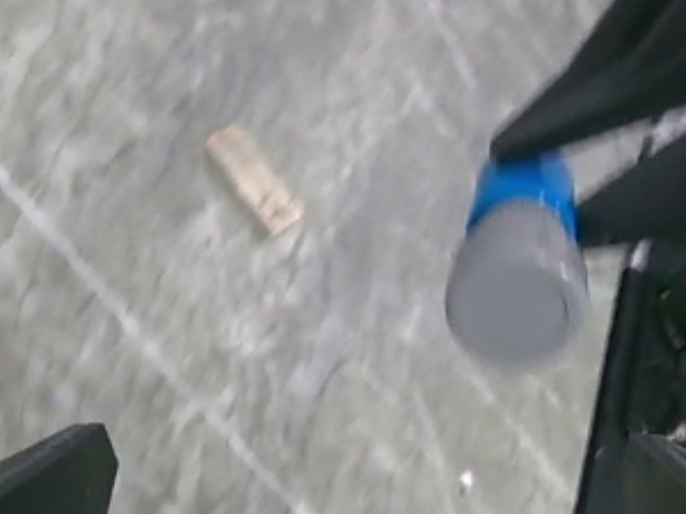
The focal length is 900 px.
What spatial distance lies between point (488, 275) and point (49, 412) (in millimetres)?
224

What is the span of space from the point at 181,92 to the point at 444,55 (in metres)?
0.180

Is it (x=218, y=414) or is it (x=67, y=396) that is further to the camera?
(x=218, y=414)

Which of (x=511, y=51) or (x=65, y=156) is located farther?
(x=511, y=51)

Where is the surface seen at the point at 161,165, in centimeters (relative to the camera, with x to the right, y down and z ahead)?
(-8.3, -4.1, 42.2)

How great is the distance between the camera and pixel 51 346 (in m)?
0.366

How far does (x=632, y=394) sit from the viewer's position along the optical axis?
0.520 m

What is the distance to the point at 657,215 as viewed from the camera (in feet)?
0.749

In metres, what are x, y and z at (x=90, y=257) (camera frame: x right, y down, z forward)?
(-0.107, 0.001, 0.388)

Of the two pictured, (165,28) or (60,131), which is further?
(165,28)

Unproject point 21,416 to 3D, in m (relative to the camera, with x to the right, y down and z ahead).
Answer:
(-0.124, 0.062, 0.350)

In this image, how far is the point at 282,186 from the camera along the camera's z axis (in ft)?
1.482

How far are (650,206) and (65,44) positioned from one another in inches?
11.43

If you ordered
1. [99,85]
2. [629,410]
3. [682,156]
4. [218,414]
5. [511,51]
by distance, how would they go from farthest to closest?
[511,51]
[629,410]
[99,85]
[218,414]
[682,156]

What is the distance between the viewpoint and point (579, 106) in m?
0.223

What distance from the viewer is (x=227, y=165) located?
1.401ft

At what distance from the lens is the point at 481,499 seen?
44.5cm

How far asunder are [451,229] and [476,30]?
14.8 centimetres

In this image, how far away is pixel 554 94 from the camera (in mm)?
235

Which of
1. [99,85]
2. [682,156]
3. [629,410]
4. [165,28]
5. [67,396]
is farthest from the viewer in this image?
[629,410]

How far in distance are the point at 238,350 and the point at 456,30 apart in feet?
0.874

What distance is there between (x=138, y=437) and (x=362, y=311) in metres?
0.133

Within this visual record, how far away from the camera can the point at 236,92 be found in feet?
1.506
